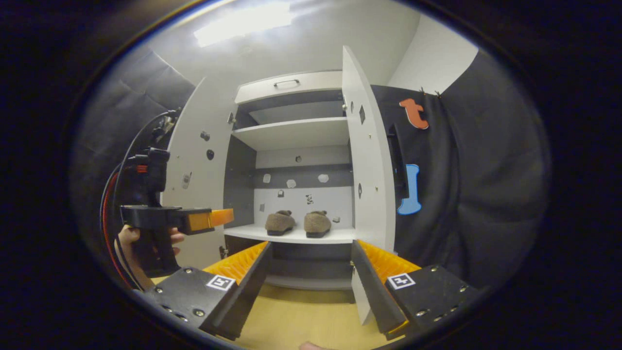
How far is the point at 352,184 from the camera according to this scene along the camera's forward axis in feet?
2.339

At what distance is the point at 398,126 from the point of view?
2.656 ft

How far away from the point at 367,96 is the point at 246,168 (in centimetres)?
63.5

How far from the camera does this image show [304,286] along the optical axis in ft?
1.289

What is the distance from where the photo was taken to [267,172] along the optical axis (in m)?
0.783

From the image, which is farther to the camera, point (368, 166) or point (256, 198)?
point (256, 198)

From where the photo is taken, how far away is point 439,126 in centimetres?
75.1

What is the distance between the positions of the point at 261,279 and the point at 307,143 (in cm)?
69.8

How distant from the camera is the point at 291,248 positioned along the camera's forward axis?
27.09 inches

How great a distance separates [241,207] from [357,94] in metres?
0.651

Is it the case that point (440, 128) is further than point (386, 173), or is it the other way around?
point (440, 128)

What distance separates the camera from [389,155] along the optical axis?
202 mm

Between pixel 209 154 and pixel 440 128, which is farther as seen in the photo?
pixel 440 128

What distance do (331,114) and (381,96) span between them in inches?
18.90

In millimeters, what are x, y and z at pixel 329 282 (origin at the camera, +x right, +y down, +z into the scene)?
(59, 397, 413)

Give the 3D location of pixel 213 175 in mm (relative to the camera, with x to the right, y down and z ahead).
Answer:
(-338, -12, 462)

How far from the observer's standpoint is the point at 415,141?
0.779 m
